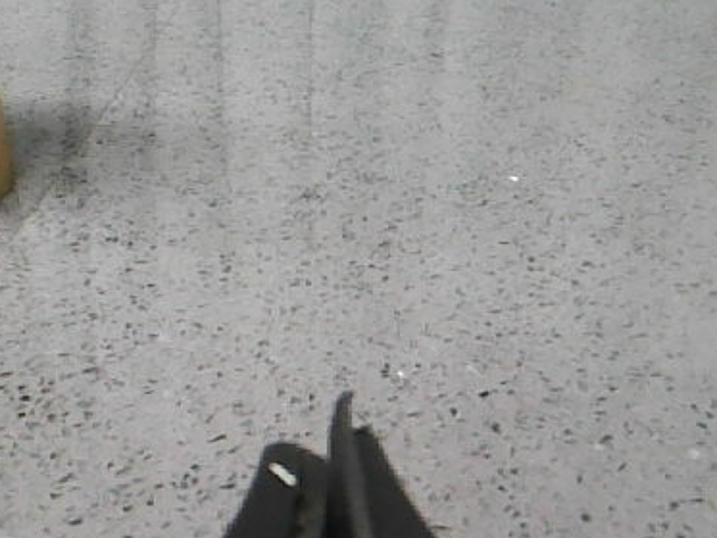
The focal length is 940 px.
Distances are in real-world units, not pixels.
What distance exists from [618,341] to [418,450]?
2.60 inches

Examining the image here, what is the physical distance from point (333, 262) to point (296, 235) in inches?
0.70

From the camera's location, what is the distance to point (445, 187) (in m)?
0.306

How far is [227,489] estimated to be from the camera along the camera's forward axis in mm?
194

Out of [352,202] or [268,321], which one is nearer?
[268,321]

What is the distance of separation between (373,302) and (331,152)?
0.293 feet

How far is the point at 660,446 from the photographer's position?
0.690 ft

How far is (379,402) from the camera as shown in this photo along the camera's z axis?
0.716 ft

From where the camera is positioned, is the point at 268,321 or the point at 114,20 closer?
the point at 268,321

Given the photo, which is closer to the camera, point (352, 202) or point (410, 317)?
point (410, 317)

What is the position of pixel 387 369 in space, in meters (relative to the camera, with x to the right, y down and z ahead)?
(0.007, 0.024, 0.228)

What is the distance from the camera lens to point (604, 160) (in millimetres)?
325

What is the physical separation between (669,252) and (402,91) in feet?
0.444

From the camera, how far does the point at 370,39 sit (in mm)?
422

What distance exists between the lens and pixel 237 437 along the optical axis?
20.7 cm

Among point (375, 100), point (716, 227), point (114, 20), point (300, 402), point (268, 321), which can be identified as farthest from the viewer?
point (114, 20)

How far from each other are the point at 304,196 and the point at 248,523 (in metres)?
0.213

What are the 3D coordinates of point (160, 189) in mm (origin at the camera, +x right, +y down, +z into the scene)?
(-63, -26, 299)

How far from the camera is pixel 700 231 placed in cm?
28.8

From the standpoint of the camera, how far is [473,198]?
30.1cm

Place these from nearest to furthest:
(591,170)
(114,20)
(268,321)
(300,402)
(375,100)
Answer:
(300,402), (268,321), (591,170), (375,100), (114,20)

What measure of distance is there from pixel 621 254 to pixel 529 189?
1.68 inches

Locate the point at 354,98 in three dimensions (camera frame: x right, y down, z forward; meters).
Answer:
(-0.002, -0.066, 0.366)
